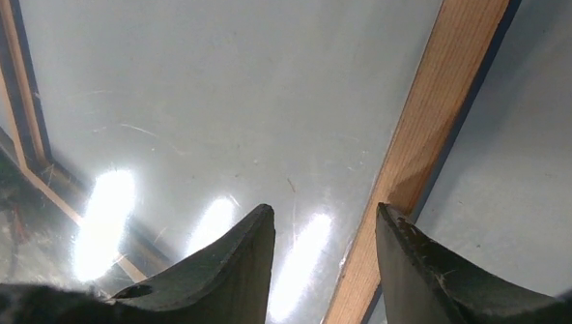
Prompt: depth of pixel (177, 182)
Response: 27.4 cm.

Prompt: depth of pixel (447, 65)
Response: 12.8 cm.

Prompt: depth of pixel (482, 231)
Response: 14.6 cm.

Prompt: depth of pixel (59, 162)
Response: 39.0 cm.

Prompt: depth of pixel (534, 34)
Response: 11.2 cm.

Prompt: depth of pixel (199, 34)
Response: 20.5 cm.

